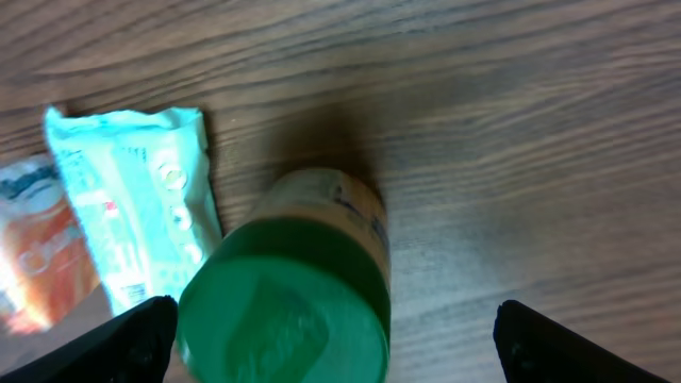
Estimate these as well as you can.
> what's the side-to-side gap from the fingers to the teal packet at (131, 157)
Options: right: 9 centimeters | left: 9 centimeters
left: 9 centimeters
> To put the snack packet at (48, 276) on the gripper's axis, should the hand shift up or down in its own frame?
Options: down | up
down
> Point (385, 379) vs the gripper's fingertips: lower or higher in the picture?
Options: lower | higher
lower
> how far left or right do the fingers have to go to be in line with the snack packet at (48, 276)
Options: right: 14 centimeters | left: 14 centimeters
left: 14 centimeters
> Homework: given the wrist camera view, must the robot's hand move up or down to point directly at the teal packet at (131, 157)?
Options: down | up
up
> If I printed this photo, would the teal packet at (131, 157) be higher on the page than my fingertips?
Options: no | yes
yes
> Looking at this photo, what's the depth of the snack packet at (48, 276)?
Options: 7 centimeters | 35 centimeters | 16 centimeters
16 centimeters
